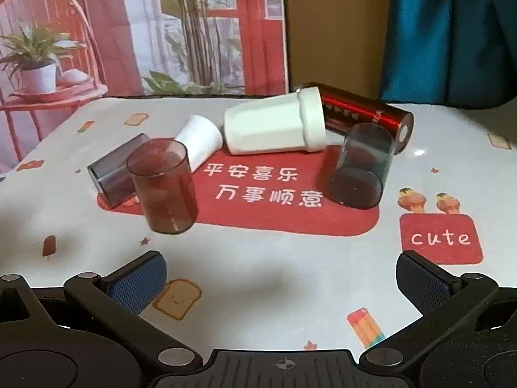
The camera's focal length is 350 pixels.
With left and right reversed by mistake, which of the small white cup at <202, 136> or the large white cup at <288, 122> would be picked as 'the one on the right'? -> the small white cup
If the small white cup at <202, 136> is handed over to where the large white cup at <288, 122> sits, which way does it travel in the image, right or left? -> right
